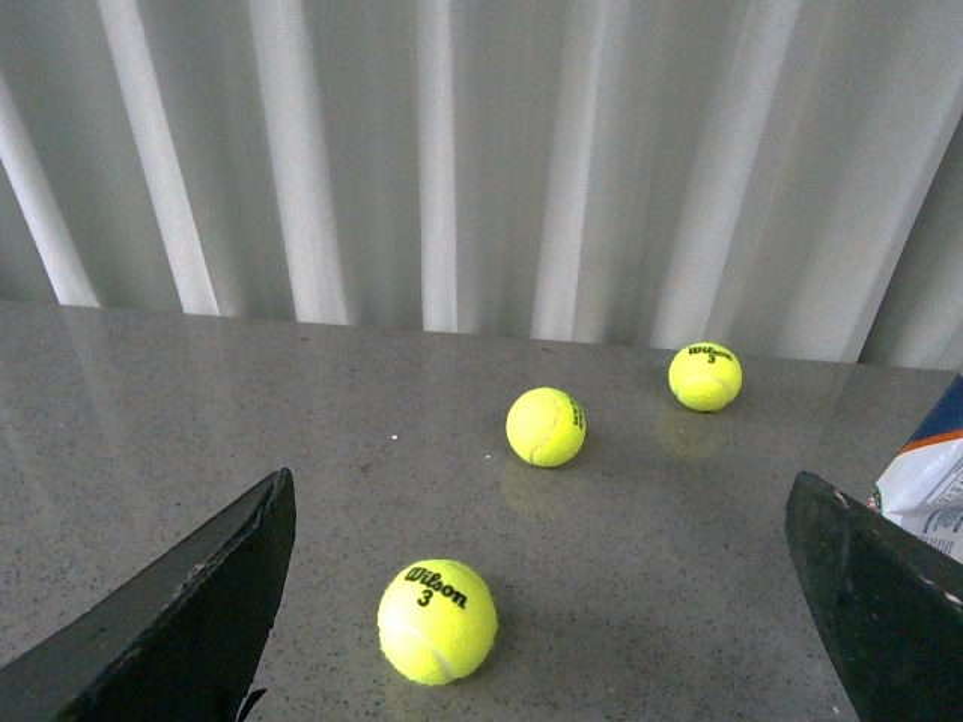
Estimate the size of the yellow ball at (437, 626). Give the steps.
Physical size ≈ 6.4 cm
Opposite edges: (427, 561), (447, 682)
Apparent size = √((447 - 427)² + (682 - 561)²) = 123 px
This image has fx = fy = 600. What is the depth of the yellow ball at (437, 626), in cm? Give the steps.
Depth = focal length · physical size / apparent size = 600 · 6.4 / 123 = 31.2 cm
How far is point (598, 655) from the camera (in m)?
0.370
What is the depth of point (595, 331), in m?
0.715
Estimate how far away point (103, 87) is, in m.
0.608
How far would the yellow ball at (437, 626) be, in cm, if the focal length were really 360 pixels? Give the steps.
Depth = focal length · physical size / apparent size = 360 · 6.4 / 123 = 18.7 cm
